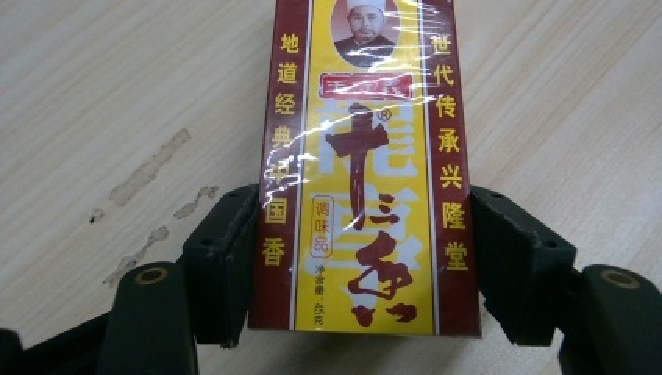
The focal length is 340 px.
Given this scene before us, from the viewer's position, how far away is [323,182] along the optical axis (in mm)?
87

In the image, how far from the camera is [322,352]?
11.2 cm

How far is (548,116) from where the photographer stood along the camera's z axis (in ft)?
0.414

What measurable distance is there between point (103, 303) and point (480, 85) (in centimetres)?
16.4

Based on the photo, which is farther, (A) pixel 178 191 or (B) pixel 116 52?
(B) pixel 116 52

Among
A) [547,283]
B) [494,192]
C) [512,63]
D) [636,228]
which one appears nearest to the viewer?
[547,283]

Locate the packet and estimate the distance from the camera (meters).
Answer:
(363, 167), 0.088 meters

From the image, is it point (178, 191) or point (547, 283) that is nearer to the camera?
point (547, 283)

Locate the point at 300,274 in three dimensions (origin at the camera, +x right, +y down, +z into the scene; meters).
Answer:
(-0.007, 0.021, 0.081)

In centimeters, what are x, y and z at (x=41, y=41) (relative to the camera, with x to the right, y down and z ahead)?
(-13.6, -6.9, 15.8)

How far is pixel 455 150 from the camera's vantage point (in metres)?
0.088

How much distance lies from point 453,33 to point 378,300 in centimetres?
7.7

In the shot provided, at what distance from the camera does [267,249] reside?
0.273 feet

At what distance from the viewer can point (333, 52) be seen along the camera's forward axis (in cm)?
9.7

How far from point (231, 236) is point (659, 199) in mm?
140

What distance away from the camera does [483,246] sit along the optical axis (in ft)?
0.268

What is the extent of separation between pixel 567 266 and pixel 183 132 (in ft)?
0.442

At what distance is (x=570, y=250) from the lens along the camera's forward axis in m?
0.064
